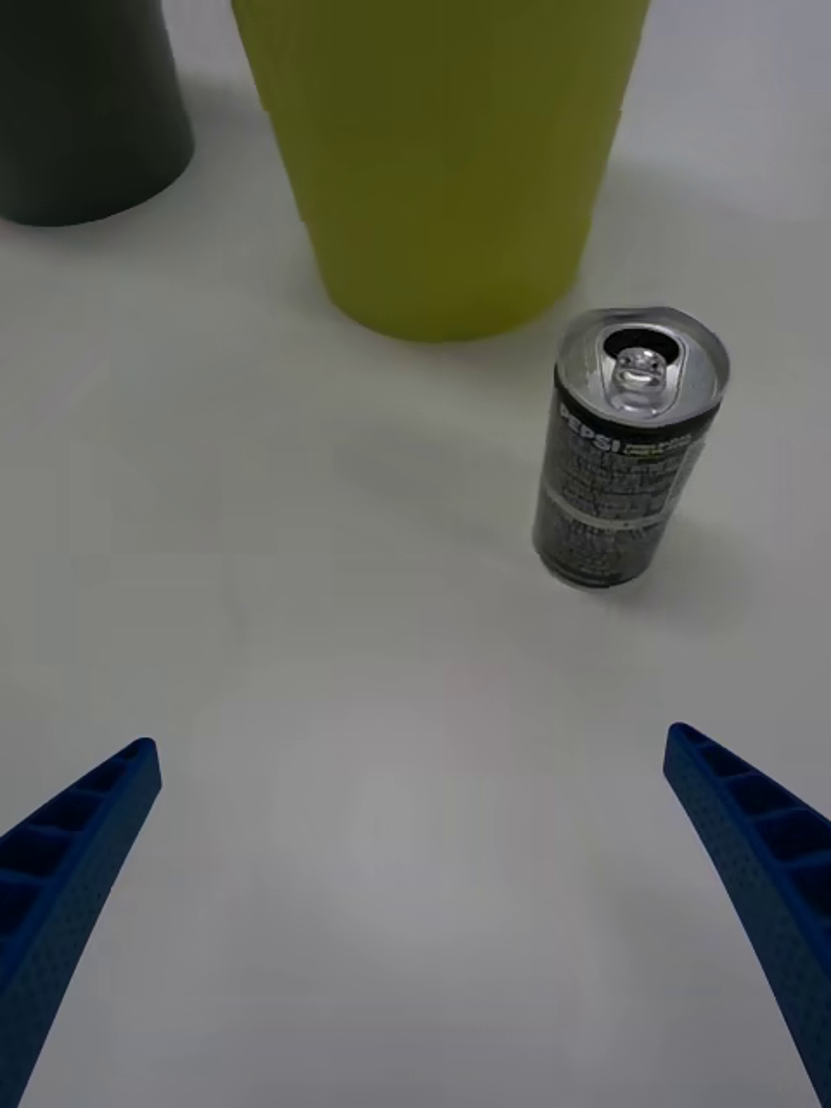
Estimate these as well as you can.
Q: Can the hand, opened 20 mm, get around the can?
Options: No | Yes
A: No
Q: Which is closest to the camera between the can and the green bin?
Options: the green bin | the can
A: the can
